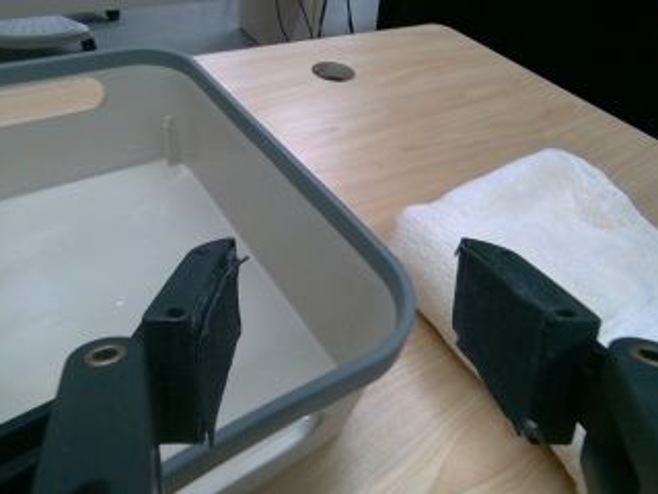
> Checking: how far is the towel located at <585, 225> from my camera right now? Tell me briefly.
About 29 cm from the camera.
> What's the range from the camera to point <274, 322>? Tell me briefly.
Close to 26 cm.
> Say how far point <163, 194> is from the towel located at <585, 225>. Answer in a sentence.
I'd say 28 cm.
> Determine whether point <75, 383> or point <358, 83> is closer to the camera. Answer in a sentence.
Point <75, 383> is closer to the camera.
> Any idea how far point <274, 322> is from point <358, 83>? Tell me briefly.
About 33 cm apart.
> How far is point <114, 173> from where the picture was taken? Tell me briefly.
Approximately 33 cm.
